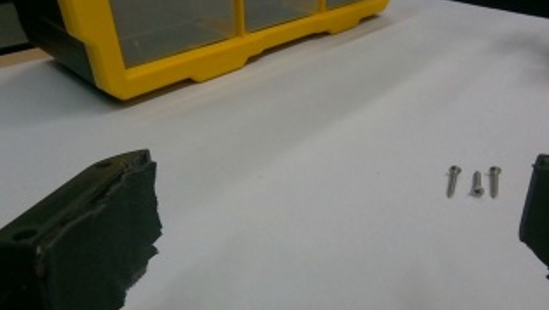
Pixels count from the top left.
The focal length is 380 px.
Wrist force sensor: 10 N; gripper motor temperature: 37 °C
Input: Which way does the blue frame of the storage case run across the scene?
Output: The frame is yellow, not blue; it runs across the top.
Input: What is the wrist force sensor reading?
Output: 10 N
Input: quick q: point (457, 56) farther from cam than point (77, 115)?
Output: yes
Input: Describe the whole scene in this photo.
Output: A white tabletop holds three small silver screws lying close together on the right. A yellow and black case with clear panels stands at the back left. Dark gripper fingers with ragged-edged pads come in from the left and right edges.
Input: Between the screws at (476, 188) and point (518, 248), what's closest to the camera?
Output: point (518, 248)
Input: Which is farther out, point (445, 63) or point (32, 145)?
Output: point (445, 63)
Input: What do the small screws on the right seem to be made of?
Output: Metal
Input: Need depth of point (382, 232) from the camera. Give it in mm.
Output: 190
